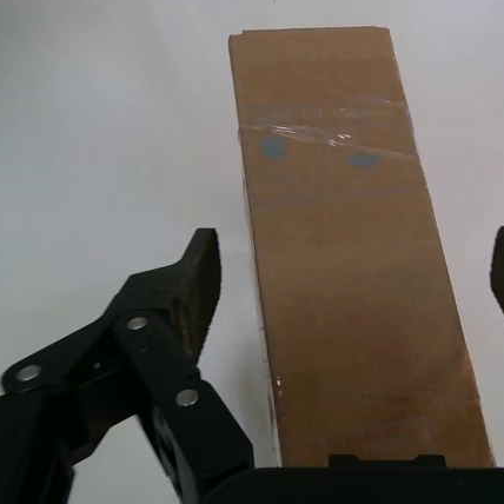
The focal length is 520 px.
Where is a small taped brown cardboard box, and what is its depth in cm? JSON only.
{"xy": [373, 385], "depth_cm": 14.7}
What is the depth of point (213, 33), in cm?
38.7
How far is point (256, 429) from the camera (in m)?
0.297
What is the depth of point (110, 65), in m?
0.370
